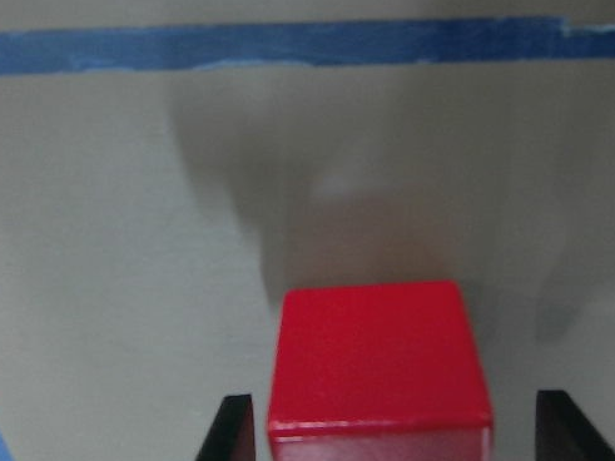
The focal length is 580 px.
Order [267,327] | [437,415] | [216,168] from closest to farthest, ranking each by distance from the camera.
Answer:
1. [437,415]
2. [216,168]
3. [267,327]

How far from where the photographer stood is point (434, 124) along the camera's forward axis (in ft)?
0.455

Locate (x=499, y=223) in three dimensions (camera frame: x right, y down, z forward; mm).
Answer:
(51, -2, 152)

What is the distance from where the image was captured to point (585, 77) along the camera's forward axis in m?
0.130

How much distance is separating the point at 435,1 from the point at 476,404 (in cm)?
8.8

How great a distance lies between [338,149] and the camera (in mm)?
144

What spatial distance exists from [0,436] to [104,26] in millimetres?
152

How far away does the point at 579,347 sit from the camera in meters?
0.173

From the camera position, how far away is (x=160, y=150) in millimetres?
147

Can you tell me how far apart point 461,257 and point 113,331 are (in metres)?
0.106

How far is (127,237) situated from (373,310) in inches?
2.74

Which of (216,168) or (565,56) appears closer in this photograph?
(565,56)

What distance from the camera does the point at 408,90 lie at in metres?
0.135

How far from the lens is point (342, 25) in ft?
0.419

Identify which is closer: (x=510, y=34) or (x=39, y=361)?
(x=510, y=34)

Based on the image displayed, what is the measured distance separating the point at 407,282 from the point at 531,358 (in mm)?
49

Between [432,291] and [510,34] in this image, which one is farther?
[432,291]

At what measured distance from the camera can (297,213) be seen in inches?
6.08

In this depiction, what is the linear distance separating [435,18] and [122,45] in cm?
7.1

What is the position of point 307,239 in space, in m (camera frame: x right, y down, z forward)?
(0.000, 0.003, 0.159)

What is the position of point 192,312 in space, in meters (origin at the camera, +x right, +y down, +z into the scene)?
(-0.034, 0.024, 0.175)

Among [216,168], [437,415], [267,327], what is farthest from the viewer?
[267,327]

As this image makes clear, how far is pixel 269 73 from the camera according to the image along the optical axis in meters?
0.135
